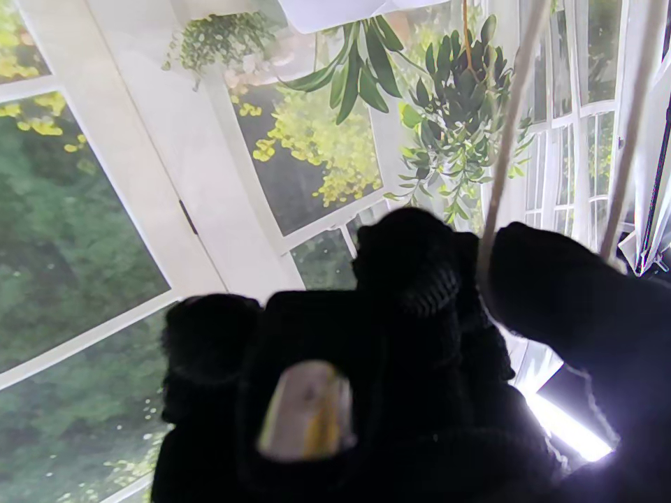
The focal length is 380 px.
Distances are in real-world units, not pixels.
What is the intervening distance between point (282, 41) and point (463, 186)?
0.391 metres

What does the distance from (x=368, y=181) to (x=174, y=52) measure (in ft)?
0.912

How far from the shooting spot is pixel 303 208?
0.500 metres

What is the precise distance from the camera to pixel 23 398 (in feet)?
1.246

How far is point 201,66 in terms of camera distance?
39.5cm

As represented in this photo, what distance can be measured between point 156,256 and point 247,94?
0.644ft

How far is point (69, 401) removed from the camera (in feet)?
1.309

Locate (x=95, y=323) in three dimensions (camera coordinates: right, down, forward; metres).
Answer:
(-0.230, 0.069, 0.397)

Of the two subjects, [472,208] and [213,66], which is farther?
[472,208]

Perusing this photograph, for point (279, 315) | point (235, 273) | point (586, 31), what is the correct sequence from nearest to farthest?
point (279, 315) < point (235, 273) < point (586, 31)

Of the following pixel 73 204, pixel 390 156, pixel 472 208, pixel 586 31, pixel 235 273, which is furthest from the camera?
pixel 586 31

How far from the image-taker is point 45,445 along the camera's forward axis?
1.299ft

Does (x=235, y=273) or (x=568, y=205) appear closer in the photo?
(x=235, y=273)

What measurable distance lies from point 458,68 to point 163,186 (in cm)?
47.5

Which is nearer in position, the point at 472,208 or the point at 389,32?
the point at 389,32

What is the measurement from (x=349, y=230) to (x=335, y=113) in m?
0.159

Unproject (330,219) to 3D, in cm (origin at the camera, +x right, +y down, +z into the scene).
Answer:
(-0.4, -4.5, 52.8)

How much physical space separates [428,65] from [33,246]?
0.522m

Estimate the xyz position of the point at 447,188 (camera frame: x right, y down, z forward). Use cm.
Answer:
(19.6, -11.0, 64.5)

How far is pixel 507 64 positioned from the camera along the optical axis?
65.5cm

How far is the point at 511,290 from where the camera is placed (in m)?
0.094

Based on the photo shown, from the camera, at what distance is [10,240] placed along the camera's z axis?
0.349 meters

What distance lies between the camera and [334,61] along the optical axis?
0.473m
